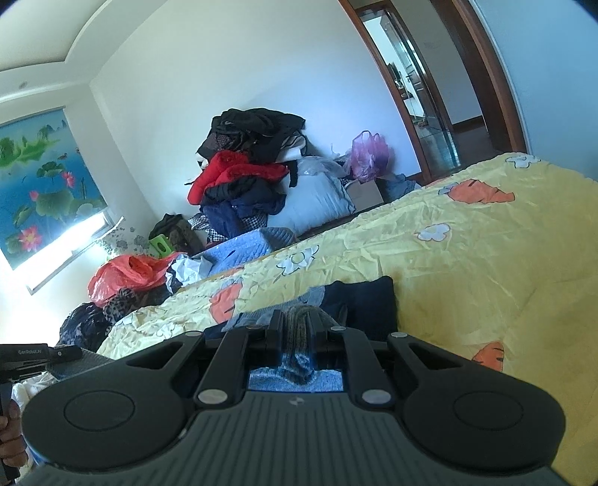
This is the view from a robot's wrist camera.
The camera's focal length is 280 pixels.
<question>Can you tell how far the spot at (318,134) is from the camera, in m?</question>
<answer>About 2.17 m.</answer>
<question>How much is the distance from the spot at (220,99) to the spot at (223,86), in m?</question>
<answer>About 0.13 m.</answer>
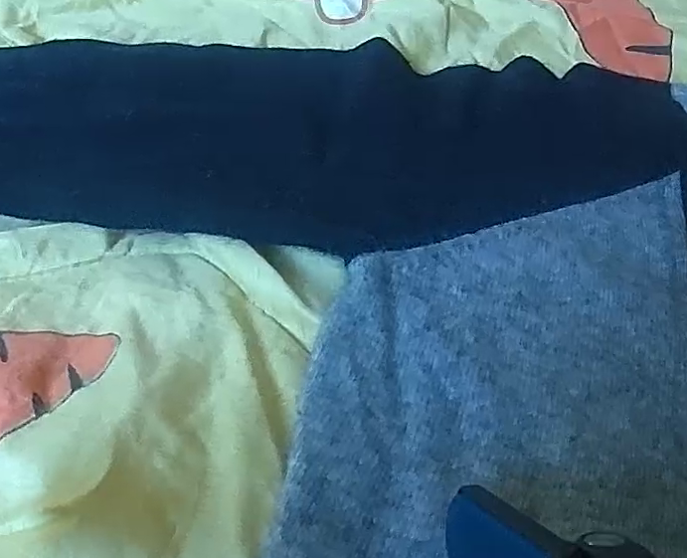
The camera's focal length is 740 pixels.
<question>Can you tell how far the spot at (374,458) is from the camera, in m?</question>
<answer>About 0.18 m.</answer>
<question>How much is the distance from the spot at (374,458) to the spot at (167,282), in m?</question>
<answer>About 0.09 m.</answer>
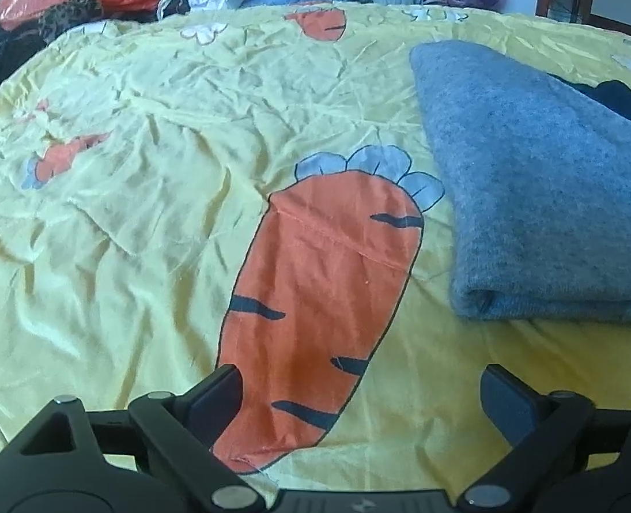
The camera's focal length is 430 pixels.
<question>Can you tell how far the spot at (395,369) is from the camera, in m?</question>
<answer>About 0.18 m.</answer>
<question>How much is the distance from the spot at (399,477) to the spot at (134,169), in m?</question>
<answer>About 0.27 m.</answer>
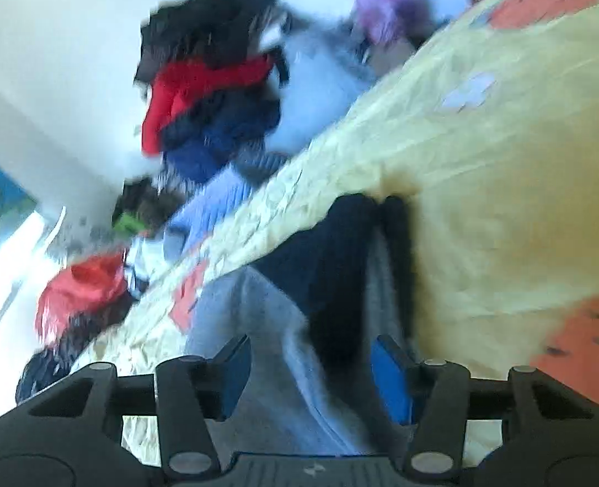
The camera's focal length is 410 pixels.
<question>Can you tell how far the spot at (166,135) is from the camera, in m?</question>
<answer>About 1.72 m.</answer>
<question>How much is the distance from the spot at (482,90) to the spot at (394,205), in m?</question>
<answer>About 0.15 m.</answer>
